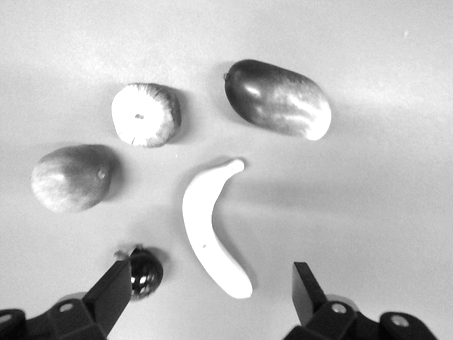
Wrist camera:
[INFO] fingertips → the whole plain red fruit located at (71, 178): 201 mm
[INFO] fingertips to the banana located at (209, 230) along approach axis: 167 mm
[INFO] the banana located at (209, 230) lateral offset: 13 mm to the left
